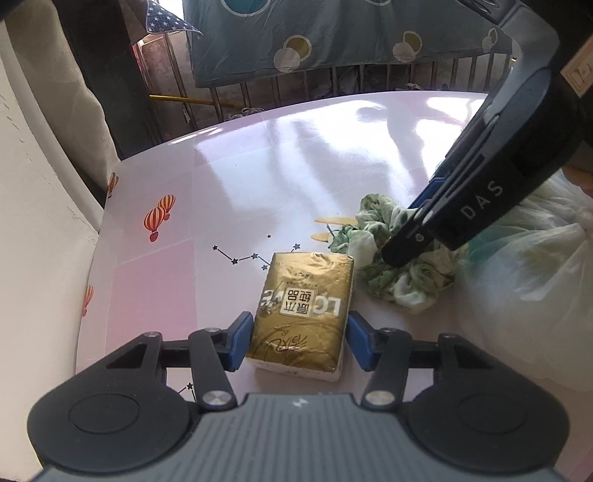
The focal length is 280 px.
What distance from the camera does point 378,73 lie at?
1.16 metres

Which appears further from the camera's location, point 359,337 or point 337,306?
point 337,306

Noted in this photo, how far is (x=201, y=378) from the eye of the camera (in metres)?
0.07

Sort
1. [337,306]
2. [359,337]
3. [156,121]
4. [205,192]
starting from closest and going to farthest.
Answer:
1. [359,337]
2. [337,306]
3. [205,192]
4. [156,121]

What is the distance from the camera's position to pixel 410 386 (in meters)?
0.14

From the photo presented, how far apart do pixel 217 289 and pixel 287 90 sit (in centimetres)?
132.2

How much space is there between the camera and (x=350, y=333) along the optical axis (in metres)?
0.13

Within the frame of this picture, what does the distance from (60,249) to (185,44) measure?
1.19m

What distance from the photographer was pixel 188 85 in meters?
1.07

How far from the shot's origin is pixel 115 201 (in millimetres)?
305

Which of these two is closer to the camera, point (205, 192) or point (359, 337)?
point (359, 337)

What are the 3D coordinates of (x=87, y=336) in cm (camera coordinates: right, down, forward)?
(-19.7, 7.8, 19.3)

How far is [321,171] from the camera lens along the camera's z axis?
0.28 m

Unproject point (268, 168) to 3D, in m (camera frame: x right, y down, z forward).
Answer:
(-0.032, -0.092, 0.293)

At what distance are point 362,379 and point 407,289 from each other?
2.47 inches

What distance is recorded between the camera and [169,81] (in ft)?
3.43

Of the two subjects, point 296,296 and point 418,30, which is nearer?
point 296,296

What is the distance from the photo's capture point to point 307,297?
14.4 cm

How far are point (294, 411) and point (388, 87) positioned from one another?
1.56m

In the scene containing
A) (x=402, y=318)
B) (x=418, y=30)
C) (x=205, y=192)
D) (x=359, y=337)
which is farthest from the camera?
(x=418, y=30)

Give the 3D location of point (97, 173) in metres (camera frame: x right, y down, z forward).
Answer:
(-0.282, -0.111, 0.300)

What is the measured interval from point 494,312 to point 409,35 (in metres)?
1.41

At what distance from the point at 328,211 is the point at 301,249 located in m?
0.05
